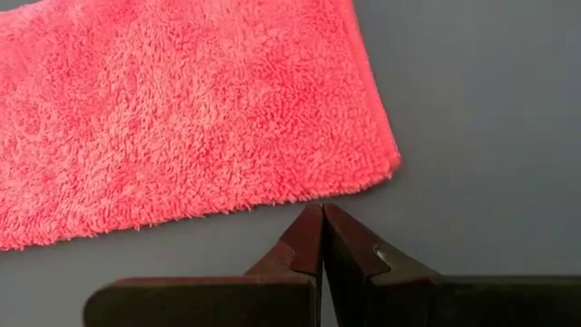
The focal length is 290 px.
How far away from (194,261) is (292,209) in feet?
0.154

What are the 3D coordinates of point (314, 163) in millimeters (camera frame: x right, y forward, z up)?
(8, 115, 1)

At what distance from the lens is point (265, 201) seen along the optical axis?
0.116 metres

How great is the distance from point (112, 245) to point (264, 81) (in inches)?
3.98

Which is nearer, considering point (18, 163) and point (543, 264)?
point (543, 264)

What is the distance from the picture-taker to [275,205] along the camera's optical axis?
12.0 cm

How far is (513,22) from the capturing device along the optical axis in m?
0.129

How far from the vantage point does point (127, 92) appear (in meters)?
0.139

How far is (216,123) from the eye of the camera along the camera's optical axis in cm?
12.6

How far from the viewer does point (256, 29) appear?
13.3 cm

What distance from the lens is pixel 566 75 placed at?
0.117 m

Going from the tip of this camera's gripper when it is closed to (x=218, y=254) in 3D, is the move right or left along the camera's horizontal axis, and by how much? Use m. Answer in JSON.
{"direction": "left", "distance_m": 0.041}

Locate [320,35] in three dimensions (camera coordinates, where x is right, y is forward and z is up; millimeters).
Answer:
(12, 128, 57)

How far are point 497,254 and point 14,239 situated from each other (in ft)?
0.663

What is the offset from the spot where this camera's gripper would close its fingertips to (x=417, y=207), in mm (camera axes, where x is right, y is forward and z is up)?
(38, 3, 3)

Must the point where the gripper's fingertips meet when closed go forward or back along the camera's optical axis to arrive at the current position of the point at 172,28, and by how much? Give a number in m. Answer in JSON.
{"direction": "forward", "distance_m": 0.033}

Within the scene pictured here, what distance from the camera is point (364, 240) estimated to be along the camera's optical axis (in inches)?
2.92

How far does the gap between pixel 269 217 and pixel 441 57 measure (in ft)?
0.339

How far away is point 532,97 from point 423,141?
47mm

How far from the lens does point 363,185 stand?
0.112 metres

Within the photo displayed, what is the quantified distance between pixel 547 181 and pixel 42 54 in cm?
24.3

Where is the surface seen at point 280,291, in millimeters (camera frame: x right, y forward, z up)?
(-2, 35, -15)

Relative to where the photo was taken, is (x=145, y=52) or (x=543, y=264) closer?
(x=543, y=264)

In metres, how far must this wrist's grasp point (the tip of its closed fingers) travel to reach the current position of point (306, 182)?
0.015
